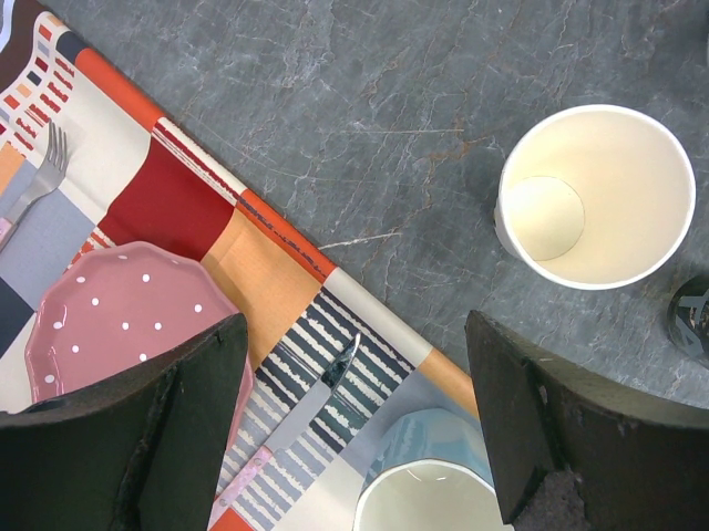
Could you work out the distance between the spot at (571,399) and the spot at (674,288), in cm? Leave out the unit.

28.8

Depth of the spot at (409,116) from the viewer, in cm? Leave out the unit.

32.8

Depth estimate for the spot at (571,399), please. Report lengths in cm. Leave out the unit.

7.8

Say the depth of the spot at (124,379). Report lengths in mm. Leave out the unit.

89

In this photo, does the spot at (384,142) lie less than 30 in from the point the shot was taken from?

yes

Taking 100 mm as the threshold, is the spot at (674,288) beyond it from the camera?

yes

